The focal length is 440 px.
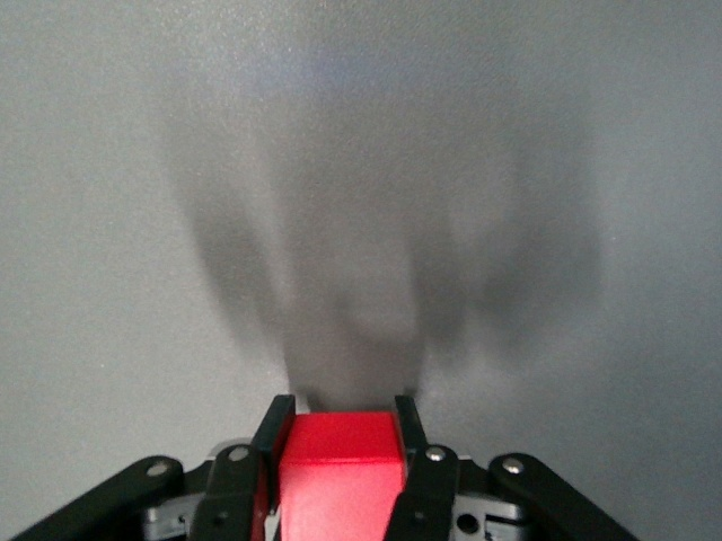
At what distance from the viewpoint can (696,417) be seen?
164 millimetres

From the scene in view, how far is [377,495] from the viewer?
120mm

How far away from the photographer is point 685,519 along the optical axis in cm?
17.4

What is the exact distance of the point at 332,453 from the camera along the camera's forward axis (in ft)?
0.401

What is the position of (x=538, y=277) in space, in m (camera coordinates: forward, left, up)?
(0.153, -0.061, -0.002)

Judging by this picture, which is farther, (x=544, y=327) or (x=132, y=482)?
(x=544, y=327)

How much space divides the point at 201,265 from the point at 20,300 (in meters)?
0.071

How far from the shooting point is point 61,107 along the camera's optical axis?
14.4 cm

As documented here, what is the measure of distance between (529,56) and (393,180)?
0.058 m

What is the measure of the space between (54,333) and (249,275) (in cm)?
7.9

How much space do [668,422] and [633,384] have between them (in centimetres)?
2.2

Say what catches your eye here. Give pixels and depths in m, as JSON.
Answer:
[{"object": "shadowed grey table", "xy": [114, 225], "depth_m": 0.153}, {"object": "red cube", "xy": [341, 467], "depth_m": 0.119}]

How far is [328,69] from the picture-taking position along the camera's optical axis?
0.457 feet

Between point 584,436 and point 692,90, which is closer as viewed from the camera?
point 692,90

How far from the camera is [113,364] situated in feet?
0.543

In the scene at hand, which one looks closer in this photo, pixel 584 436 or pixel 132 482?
pixel 132 482

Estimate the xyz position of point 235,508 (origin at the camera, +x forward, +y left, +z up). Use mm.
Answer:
(88, 26, -48)

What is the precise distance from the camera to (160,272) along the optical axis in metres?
0.156
